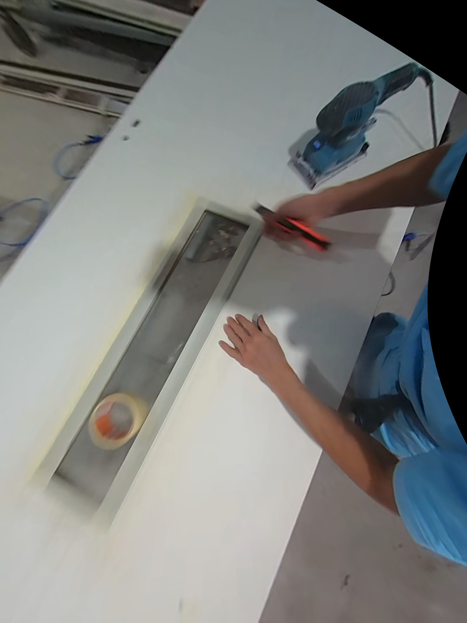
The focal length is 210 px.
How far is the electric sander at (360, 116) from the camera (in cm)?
48.3
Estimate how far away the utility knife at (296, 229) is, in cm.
45.9
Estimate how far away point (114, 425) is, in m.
0.40
